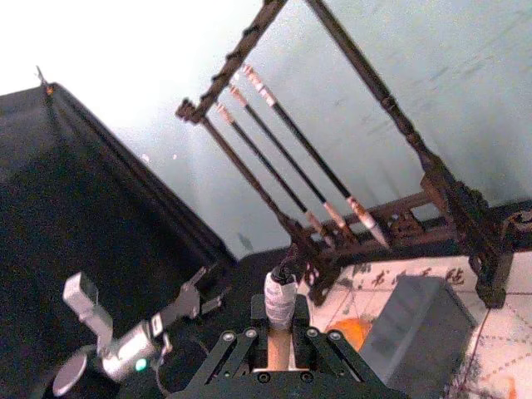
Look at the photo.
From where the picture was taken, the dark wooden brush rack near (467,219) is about 0.30 metres away.
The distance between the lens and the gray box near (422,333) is 0.26 metres.
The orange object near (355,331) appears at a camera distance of 0.37 metres.
